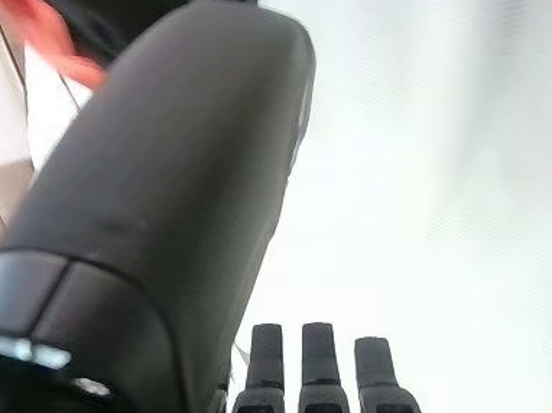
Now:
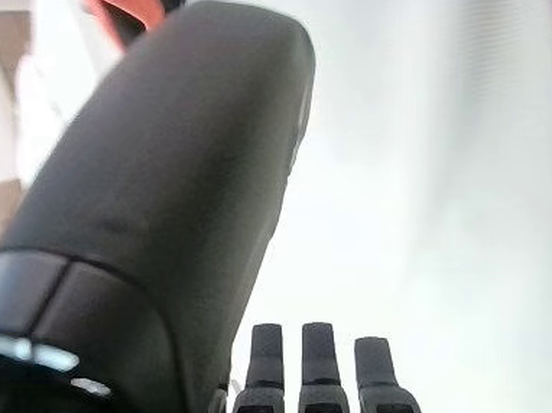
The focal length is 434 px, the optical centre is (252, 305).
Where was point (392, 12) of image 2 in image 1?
out of view
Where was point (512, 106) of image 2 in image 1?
[547, 39]
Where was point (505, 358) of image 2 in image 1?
[536, 318]
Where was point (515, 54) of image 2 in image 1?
out of view
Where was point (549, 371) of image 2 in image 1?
out of view
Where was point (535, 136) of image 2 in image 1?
out of view
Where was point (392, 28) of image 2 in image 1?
out of view
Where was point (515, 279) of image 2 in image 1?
[549, 231]
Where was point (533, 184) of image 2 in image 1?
out of view
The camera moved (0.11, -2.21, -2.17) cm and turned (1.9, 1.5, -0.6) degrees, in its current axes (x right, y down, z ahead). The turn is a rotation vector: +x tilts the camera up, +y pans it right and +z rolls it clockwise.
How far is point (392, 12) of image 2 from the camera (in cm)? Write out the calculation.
In image 1: out of view, so can't triangulate
Depth by eye ≈ 36.7 cm
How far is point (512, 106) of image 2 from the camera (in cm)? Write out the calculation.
In image 1: (547, 39)
Lens distortion: small
Corrected for the turn = (547, 39) rotated by (-1.9, -1.5, 0.6) degrees = (528, 66)
Shift in y = 66 - 106 = -40 px
Pixels from centre = 66 - 305 = -239 px
Depth = (focal length × move down - pixels from centre × move ahead) / shift = (434 × (-2.21) - (-239) × (-2.17)) / (-40) = (-959.14 - 518.63) / (-40) = -1477.77 / (-40) = 36.9 cm
